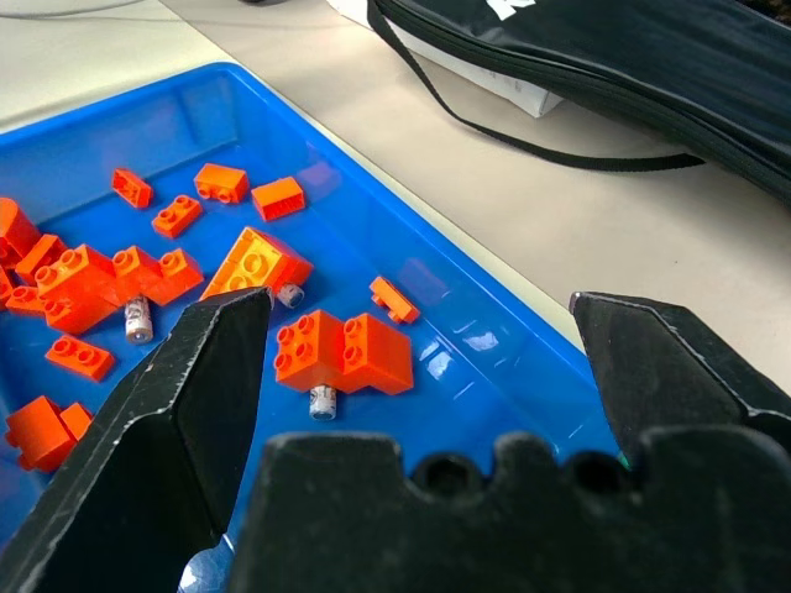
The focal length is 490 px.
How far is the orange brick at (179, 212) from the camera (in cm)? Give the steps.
Real span ≈ 3.0 cm
Endpoints: (160, 232), (194, 199)
Span in pixels = √((194 − 160)² + (232 − 199)²) = 47 px
Depth = focal length × real span ÷ span in pixels = 490 × 3.0 ÷ 47 = 31.3 cm
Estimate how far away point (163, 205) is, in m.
0.31
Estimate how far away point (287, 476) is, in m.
0.05
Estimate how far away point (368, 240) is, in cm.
26.9
